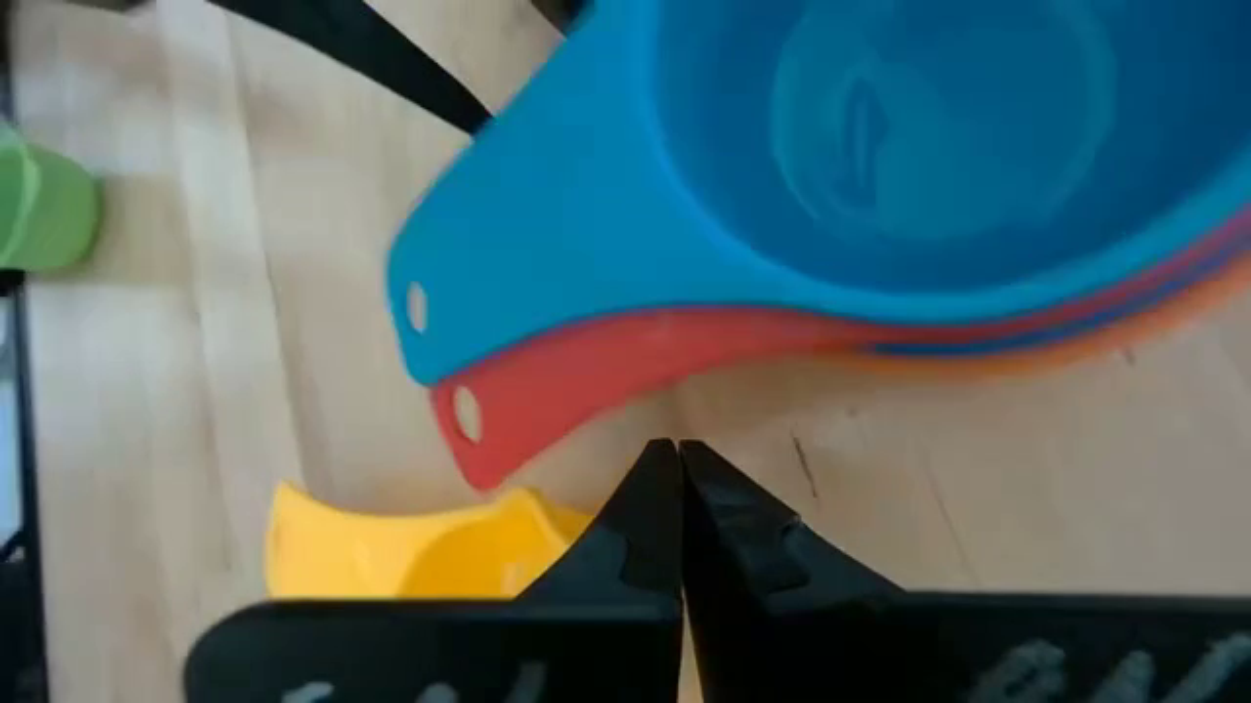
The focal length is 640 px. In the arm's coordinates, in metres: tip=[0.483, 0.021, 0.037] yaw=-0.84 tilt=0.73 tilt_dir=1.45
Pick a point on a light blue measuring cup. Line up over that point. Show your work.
Light blue measuring cup: pixel (896, 163)
Where the gripper would land: (752, 462)
Error right in the picture ≈ 0.034 m
Error up in the picture ≈ 0.059 m
Picture right, in the arm's axes = (cos(yaw), sin(yaw)) = (cos(-0.84), sin(-0.84)) = (0.667, -0.745)
Picture up, in the arm's axes = (-sin(yaw), cos(yaw)) = (0.745, 0.667)
Move = error right · picture right + error up · picture up = 0.034 · (0.667, -0.745) + 0.059 · (0.745, 0.667) = (0.067, 0.014) m
Goal = tip + move = (0.483, 0.021) + (0.067, 0.014) = (0.550, 0.035) m
Distance to move = √(0.067² + 0.014²) = 0.068 m
Lined up before moving (within 0.02 m)? 0.068 ≥ 0.02, so no
